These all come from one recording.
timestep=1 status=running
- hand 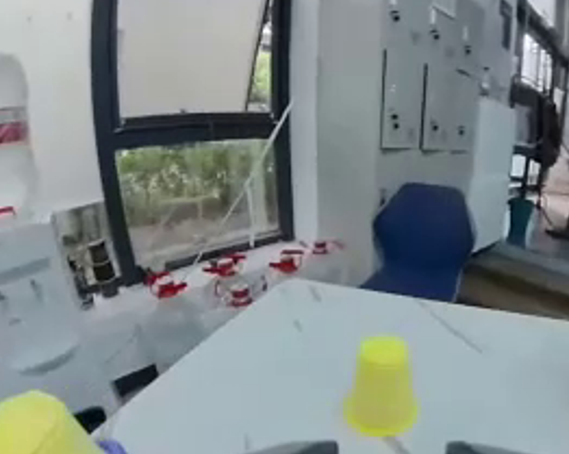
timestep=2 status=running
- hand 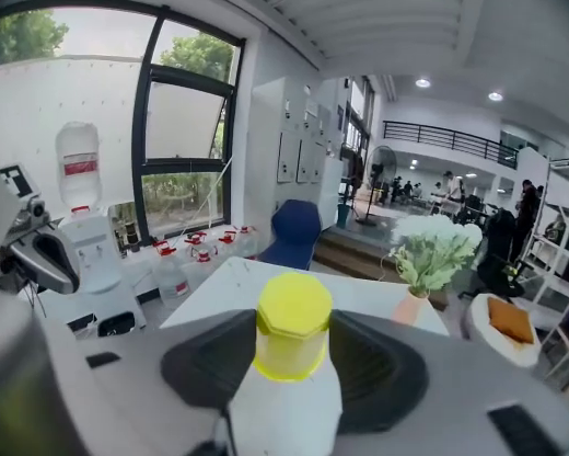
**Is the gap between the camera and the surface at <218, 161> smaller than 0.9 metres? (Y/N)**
N.

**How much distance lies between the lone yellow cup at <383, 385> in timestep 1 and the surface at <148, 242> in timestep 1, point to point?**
1.73 metres.

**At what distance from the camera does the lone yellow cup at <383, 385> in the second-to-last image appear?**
0.25 metres.

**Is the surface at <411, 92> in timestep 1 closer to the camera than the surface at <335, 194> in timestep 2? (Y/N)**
Y.

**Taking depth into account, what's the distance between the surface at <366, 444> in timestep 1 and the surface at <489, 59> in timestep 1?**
2.31 metres.

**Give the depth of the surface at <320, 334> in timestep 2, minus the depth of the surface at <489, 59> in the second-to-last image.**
-1.64 metres.

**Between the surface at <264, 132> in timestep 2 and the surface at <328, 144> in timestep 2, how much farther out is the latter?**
0.54 metres.

